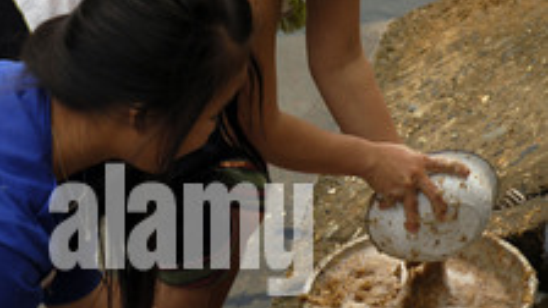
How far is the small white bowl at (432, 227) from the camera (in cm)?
322.1
